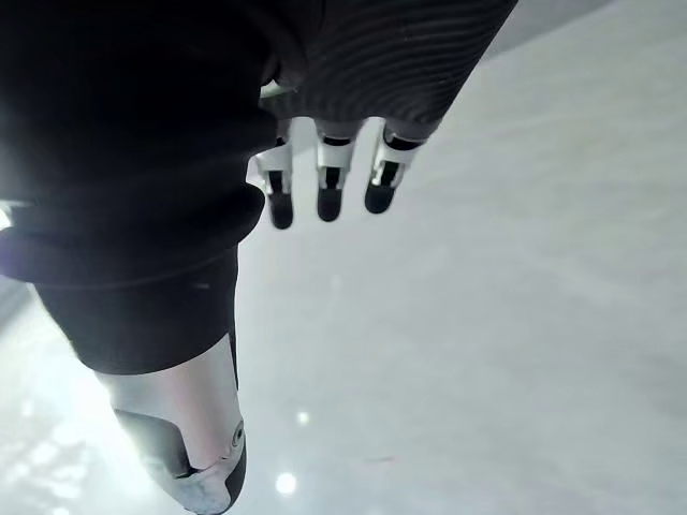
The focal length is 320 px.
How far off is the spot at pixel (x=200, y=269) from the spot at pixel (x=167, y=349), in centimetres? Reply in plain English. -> Straight line: 1.7 centimeters.
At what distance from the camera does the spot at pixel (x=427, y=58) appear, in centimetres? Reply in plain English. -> Around 6.5 centimeters.
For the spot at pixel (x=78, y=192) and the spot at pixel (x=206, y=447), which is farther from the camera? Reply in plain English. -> The spot at pixel (x=206, y=447) is more distant.
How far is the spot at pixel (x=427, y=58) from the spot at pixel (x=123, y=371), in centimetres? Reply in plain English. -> 8.5 centimeters or so.
